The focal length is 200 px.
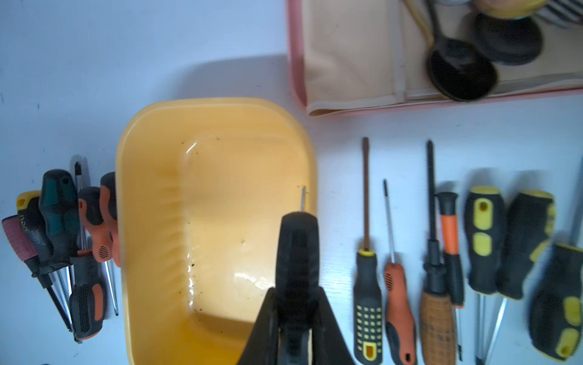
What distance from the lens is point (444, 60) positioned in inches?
6.32

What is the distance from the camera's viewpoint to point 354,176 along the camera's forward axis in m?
0.194

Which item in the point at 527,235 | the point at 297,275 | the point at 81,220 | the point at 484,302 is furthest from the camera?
the point at 81,220

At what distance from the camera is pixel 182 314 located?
0.728 feet

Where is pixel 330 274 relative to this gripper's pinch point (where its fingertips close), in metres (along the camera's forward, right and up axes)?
(0.111, 0.039, -0.037)

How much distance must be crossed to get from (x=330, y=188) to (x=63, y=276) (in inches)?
14.63

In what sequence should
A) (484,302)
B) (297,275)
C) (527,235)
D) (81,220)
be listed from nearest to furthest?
1. (297,275)
2. (527,235)
3. (484,302)
4. (81,220)

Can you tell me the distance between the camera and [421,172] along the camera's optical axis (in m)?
0.184

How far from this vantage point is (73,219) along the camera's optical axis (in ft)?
0.776

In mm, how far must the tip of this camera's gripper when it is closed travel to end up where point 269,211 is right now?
119

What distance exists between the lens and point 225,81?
0.210m

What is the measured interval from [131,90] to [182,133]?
3.98 inches

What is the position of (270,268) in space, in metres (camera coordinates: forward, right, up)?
(0.215, -0.023, -0.086)

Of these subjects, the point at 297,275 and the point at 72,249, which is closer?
the point at 297,275

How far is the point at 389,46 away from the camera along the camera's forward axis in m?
0.172

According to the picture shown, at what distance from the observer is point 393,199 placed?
190 mm

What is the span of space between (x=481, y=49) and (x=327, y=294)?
0.764 ft

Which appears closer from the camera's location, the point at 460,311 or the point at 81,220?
the point at 460,311

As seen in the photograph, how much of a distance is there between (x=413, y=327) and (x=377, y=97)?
18.9 cm

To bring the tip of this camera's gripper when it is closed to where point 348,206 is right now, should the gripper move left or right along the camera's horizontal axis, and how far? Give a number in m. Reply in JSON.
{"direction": "right", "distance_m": 0.054}

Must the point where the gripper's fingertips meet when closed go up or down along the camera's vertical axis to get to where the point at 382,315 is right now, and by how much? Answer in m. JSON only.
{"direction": "down", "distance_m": 0.069}

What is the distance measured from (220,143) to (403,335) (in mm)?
238

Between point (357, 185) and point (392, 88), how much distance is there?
0.273 ft

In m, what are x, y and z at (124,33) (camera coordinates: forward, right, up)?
(0.227, -0.187, 0.153)

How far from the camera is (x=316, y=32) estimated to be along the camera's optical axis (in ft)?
0.596

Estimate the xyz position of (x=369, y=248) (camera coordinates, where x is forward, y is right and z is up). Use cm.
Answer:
(19.1, 7.2, -5.9)

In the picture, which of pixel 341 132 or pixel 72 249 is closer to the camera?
pixel 341 132
